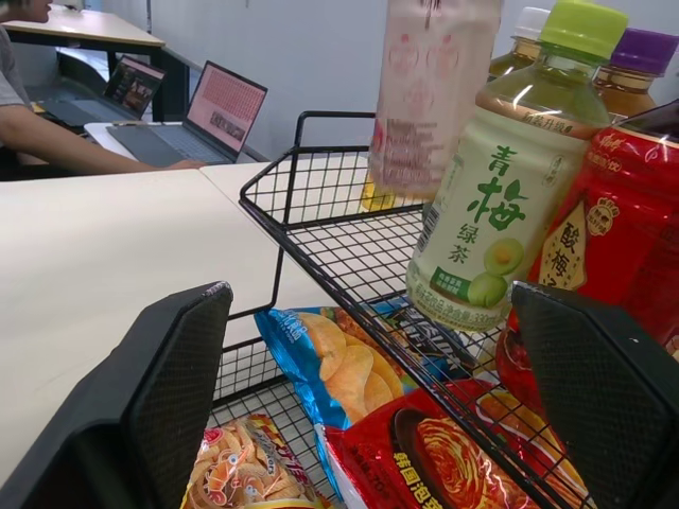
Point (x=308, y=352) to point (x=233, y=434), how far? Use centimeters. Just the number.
7
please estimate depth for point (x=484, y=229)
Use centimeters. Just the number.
19
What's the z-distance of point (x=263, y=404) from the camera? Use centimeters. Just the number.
33
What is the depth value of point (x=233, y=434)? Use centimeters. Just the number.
24
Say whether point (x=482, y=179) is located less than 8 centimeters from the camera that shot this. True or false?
false
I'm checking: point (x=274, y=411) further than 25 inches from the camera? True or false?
false
